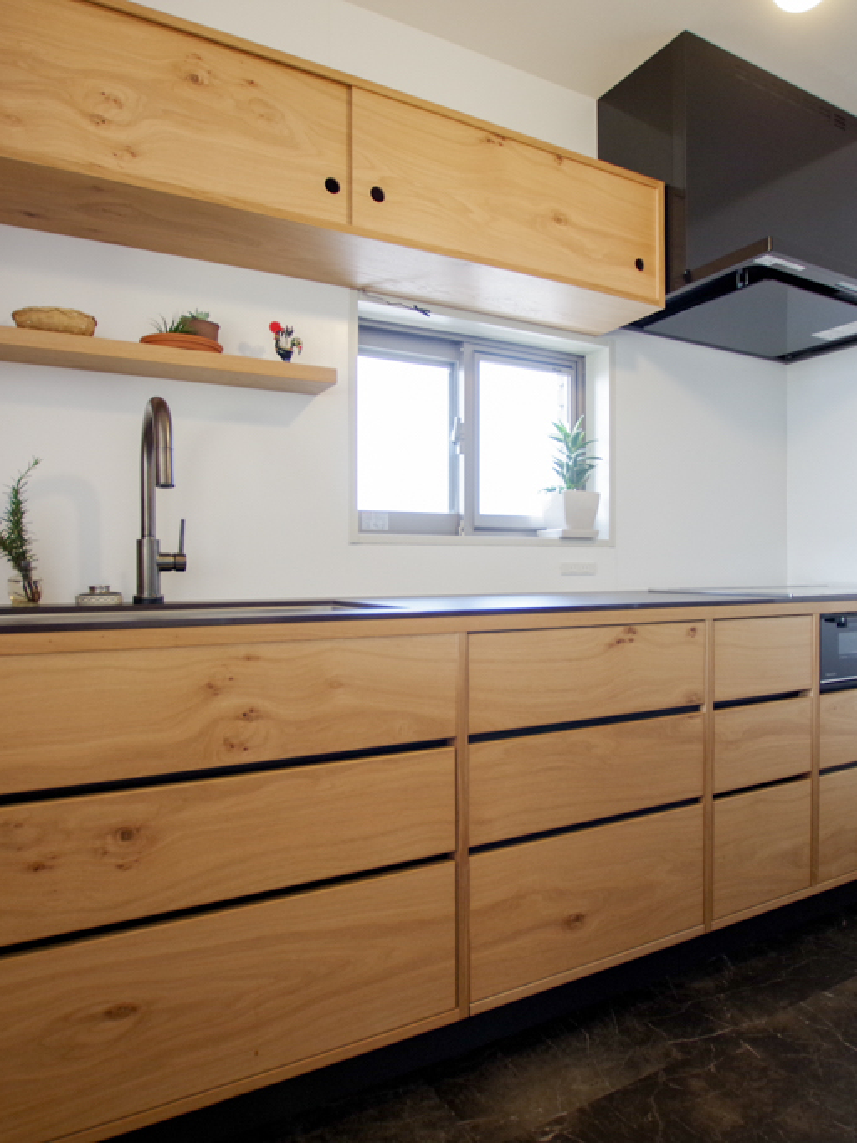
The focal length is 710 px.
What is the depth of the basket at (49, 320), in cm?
147.2
